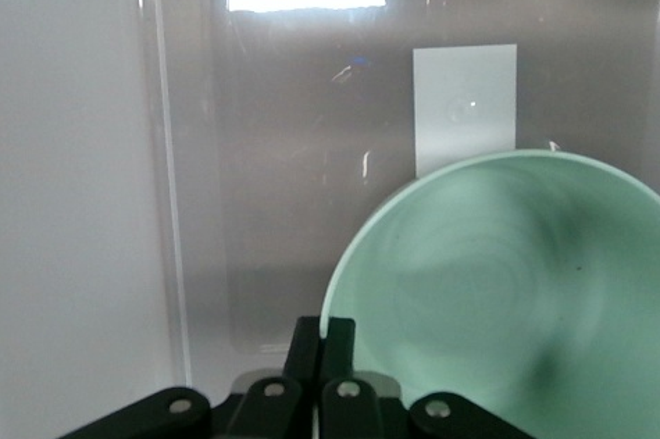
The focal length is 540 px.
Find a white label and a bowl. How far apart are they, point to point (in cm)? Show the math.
White label: pixel (464, 107), depth ≈ 18.7 cm
Bowl: pixel (550, 313), depth ≈ 20.0 cm
Offset across the image ≈ 8.3 cm
Depth offset = 20.0 - 18.7 = 1.3 cm
Total distance = √(offset across the image² + depth offset²) = √(8.3² + 1.3²) = 8.4 cm
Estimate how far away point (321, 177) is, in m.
0.193
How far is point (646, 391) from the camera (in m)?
0.166
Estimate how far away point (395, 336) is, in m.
0.200
